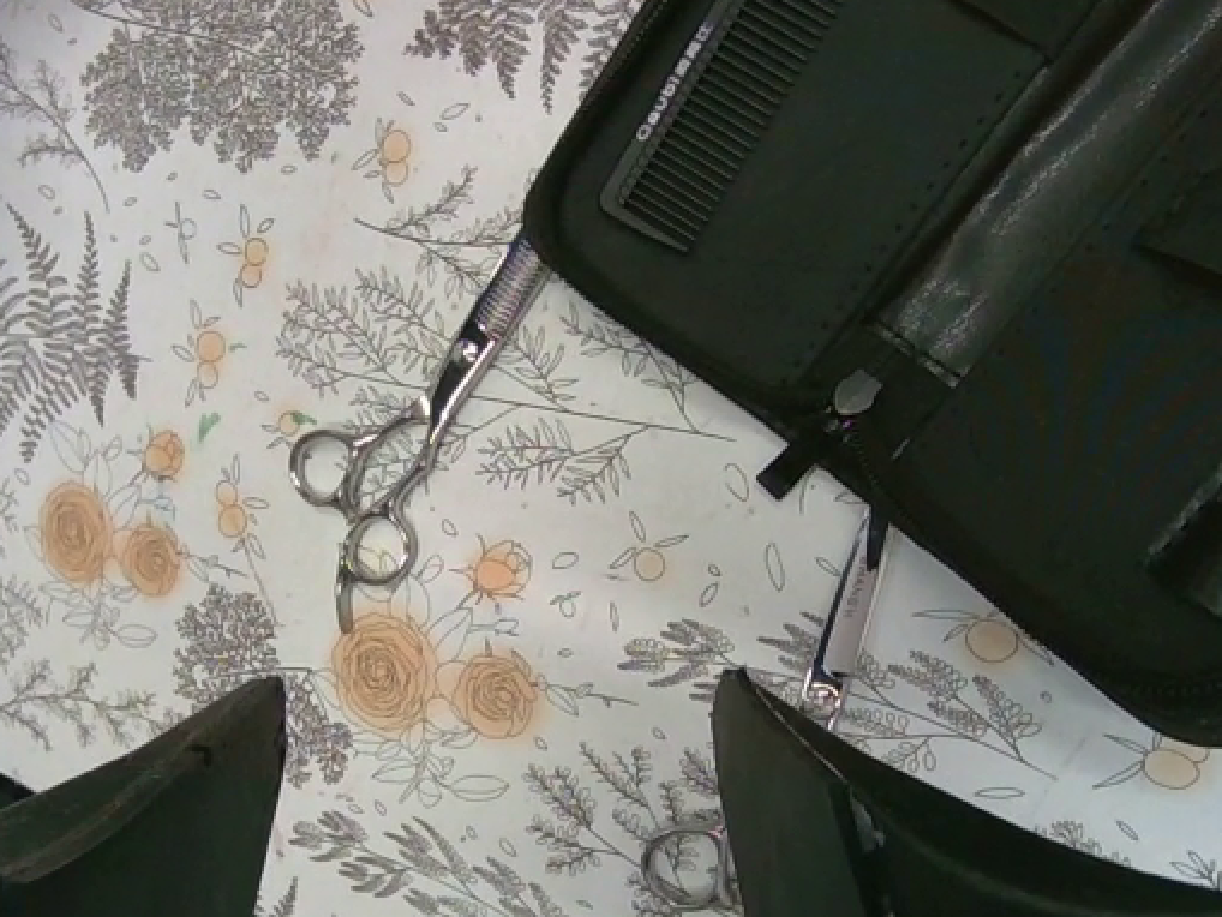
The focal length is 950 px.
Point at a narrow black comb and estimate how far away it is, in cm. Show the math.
Pixel: (733, 78)
Edge pixels: (675, 70), (767, 126)
Size in the image = sqrt((767 - 675)^2 + (126 - 70)^2) = 108 px
Physical size: about 2.7 cm
Depth = focal length * physical size / size in the image = 950 * 2.7 / 108 = 23.8 cm
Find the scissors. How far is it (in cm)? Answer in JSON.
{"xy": [519, 274], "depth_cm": 26.9}
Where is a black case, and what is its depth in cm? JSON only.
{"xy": [990, 202], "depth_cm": 21.4}
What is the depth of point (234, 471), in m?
0.327
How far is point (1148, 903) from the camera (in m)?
0.062
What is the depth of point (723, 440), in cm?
25.4
